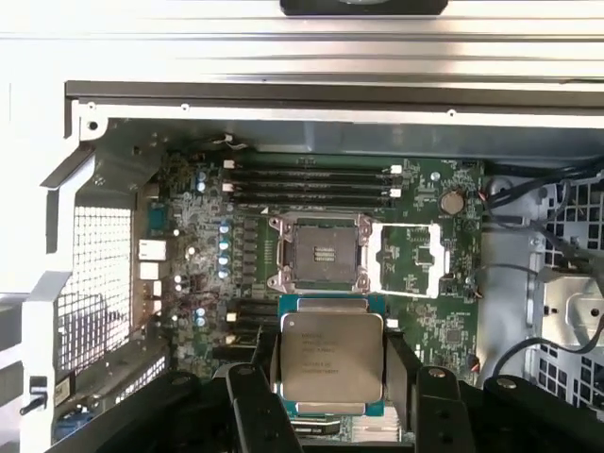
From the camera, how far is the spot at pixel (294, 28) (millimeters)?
190 mm
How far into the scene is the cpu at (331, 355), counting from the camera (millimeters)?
158 mm
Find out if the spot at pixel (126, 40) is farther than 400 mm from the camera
No
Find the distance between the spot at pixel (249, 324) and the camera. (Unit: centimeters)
33.8 cm
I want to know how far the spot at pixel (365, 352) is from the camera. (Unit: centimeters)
15.7 cm
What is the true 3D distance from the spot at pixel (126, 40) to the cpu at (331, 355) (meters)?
0.187 m
